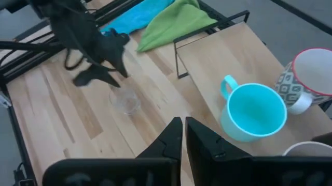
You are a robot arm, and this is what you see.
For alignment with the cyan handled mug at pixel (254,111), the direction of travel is right.
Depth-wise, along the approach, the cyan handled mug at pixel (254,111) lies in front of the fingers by 18.1 centimetres.
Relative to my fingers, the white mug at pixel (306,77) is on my right.
